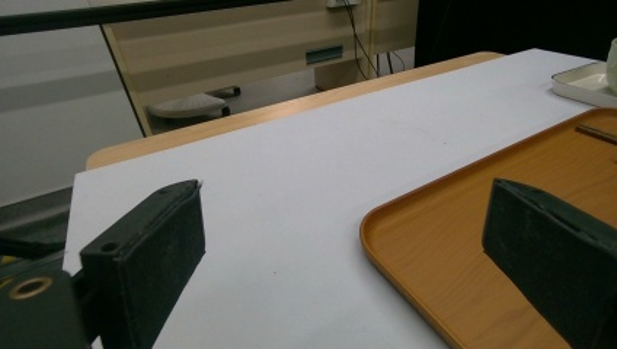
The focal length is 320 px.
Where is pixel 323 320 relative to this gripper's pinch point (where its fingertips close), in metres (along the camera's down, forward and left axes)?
(0.079, 0.072, 0.001)

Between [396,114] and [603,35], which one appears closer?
[396,114]

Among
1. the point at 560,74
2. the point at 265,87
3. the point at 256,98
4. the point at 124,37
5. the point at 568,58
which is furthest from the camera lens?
the point at 265,87

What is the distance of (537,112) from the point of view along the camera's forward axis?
393 millimetres

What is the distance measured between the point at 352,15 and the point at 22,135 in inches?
55.45

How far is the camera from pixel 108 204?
28.7 centimetres

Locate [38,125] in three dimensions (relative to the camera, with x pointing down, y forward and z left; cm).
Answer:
(-17.1, 109.8, 94.8)

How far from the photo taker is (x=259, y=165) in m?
0.329

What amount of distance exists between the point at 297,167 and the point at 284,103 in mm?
210

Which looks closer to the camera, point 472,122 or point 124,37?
point 472,122

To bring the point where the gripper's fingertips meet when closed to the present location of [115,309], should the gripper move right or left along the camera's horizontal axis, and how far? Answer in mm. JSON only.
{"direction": "left", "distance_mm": 47}

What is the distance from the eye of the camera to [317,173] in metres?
0.310

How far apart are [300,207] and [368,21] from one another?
1513 mm

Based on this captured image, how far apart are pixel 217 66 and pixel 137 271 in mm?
1402

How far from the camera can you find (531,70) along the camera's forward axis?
519 mm

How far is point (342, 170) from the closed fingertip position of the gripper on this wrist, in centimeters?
20.0

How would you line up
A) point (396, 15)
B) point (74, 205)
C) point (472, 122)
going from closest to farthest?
1. point (74, 205)
2. point (472, 122)
3. point (396, 15)

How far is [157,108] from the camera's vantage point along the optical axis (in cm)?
173.9

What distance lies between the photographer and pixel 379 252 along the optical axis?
8.72 inches

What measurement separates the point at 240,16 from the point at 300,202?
1.227 meters

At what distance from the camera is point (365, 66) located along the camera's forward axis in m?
1.667

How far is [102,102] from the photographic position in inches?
45.59

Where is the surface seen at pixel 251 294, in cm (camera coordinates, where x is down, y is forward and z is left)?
(7.7, 20.3, 3.7)

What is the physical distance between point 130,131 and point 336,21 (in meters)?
1.027

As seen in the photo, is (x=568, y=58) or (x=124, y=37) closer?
(x=568, y=58)

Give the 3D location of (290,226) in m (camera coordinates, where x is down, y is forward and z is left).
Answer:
(0.041, 0.252, 0.015)

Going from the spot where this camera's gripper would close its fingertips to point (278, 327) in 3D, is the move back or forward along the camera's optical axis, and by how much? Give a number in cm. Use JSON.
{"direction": "forward", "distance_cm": 7.0}
